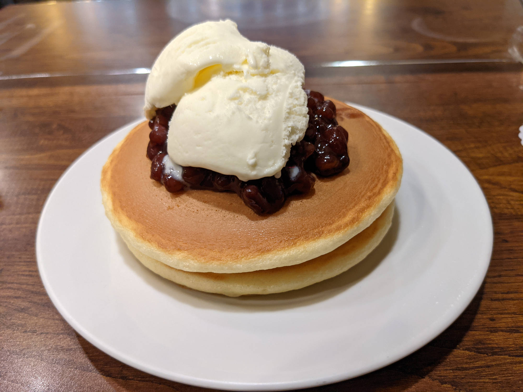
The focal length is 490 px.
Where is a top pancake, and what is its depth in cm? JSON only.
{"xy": [237, 224], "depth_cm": 20.6}
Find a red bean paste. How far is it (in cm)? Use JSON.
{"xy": [267, 188], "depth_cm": 20.2}
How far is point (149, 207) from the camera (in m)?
0.218
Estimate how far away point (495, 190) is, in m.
0.270
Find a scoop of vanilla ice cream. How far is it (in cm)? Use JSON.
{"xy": [229, 100], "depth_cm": 19.9}
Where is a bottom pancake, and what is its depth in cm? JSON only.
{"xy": [279, 274], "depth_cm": 20.7}
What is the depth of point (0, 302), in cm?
22.9
